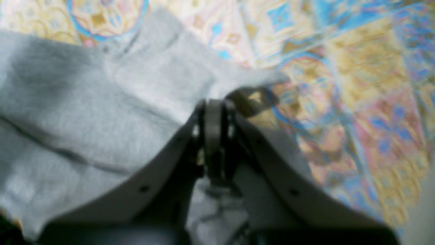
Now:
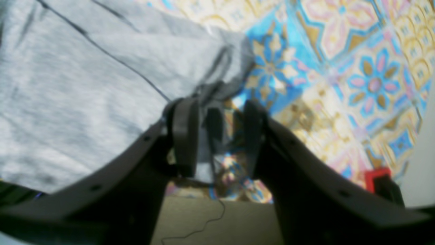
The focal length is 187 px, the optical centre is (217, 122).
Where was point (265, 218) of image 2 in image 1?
out of view
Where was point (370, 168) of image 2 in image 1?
out of view
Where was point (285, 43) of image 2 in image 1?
hidden
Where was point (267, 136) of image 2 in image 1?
on the gripper
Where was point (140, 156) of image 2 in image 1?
on the gripper
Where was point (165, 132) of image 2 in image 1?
on the gripper
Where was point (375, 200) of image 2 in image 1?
on the gripper
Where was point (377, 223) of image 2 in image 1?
on the gripper
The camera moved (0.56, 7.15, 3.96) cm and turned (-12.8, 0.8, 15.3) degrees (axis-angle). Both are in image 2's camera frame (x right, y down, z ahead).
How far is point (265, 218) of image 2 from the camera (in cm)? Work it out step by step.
Same point in image 1: out of view, so can't triangulate
Depth by eye ≈ 100.7 cm
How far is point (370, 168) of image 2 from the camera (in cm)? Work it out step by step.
Same point in image 1: out of view, so can't triangulate
Depth by eye ≈ 23.5 cm
